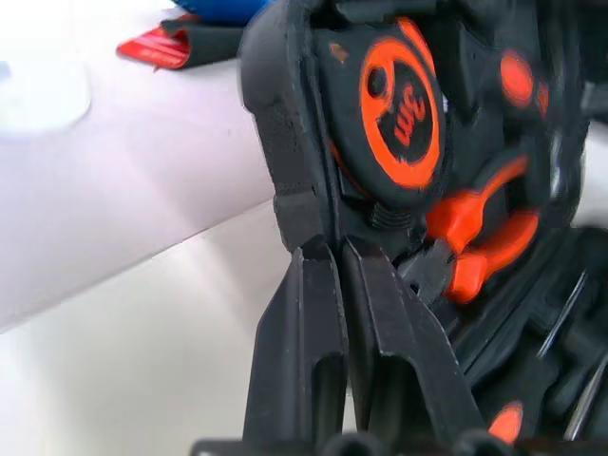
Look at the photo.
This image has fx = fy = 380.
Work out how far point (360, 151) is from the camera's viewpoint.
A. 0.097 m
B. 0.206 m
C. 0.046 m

A

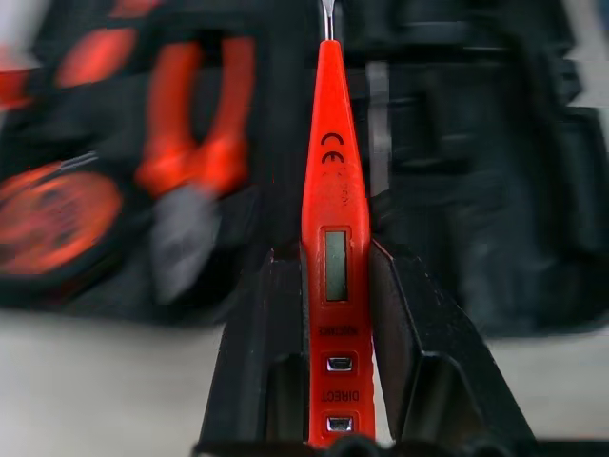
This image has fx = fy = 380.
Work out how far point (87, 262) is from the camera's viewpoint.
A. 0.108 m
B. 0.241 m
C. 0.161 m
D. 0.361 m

C

